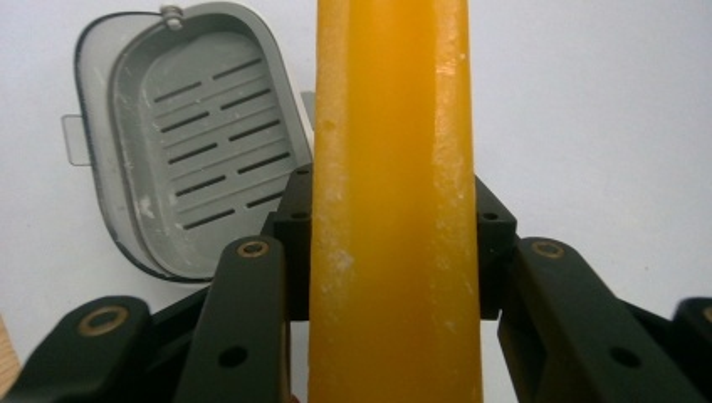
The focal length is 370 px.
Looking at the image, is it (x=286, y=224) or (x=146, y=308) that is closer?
(x=146, y=308)

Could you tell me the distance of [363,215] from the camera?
0.074 metres

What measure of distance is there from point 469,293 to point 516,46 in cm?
23.1

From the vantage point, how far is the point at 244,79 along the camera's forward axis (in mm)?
172

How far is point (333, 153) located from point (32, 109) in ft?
0.675

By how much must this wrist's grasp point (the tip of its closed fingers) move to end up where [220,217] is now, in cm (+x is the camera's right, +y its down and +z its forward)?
(-6.6, 1.2, 5.7)

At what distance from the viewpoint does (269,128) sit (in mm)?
167

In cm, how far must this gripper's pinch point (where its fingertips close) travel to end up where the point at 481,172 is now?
13.6

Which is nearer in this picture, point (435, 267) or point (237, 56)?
point (435, 267)

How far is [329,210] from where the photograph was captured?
0.247ft

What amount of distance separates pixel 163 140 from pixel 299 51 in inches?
3.87

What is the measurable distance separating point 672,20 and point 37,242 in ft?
1.420

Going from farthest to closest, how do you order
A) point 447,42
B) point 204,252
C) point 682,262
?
point 682,262
point 204,252
point 447,42

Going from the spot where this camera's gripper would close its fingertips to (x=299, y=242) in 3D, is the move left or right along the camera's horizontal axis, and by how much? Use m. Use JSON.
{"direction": "left", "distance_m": 0.018}

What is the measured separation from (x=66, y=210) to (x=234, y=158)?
9.6cm

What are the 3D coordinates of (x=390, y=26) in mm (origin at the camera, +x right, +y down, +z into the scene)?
(7, -37, 77)

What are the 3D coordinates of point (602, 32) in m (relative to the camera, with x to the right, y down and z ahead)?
(0.177, -0.122, 0.260)

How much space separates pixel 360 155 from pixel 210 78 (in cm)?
13.1

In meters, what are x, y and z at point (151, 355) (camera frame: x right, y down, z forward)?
(-0.034, 0.026, 0.061)

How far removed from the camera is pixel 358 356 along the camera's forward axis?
71 mm

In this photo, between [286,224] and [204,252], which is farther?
[204,252]

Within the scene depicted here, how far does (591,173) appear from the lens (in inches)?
9.23

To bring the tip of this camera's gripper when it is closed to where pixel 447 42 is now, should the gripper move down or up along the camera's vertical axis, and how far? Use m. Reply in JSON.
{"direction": "up", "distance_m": 0.030}

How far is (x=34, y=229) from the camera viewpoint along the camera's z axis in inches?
7.08

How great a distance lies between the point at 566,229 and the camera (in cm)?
22.3

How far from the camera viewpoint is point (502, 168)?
22.6cm

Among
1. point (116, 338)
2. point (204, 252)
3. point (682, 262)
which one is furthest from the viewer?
point (682, 262)
